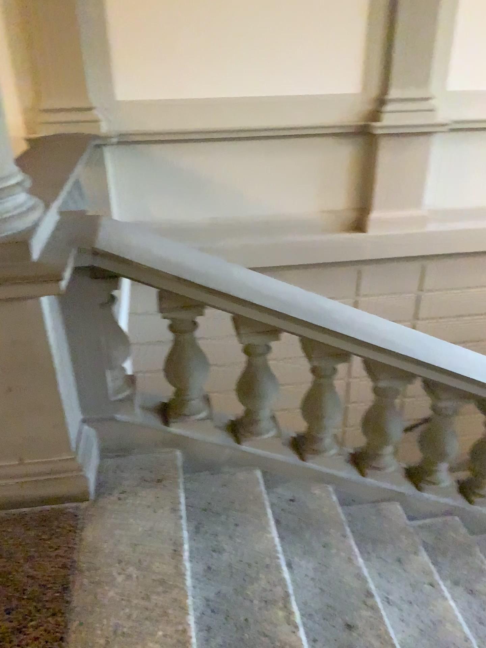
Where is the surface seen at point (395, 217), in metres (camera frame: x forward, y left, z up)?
(4.71, -1.34, 0.87)

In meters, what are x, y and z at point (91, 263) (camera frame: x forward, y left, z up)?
(1.80, 0.51, 0.18)

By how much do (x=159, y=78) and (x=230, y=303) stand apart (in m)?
2.82

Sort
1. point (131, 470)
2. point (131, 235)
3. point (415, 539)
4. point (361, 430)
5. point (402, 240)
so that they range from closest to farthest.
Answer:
point (131, 235) < point (131, 470) < point (415, 539) < point (361, 430) < point (402, 240)

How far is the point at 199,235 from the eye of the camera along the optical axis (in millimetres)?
4512

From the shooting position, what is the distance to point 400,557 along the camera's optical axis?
2.26m

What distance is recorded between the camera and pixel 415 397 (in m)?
2.44

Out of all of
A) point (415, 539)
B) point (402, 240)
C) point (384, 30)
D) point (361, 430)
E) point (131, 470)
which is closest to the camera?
point (131, 470)

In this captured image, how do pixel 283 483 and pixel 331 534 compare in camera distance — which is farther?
pixel 283 483

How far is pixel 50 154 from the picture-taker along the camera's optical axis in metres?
3.61

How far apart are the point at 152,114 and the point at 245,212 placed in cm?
109

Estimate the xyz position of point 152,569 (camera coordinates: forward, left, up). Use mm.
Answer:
(1674, 281, -789)

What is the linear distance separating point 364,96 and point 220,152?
124cm

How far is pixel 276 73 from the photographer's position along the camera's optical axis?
4160 mm

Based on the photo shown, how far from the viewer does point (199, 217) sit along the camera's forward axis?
14.9 ft

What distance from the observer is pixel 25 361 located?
1.73 meters

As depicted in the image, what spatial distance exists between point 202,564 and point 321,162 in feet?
11.5

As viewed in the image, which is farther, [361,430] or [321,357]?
[361,430]

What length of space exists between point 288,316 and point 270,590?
3.06 feet

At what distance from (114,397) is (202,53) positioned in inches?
118

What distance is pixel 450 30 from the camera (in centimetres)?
420

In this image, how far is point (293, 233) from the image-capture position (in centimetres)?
463

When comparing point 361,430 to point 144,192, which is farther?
point 144,192
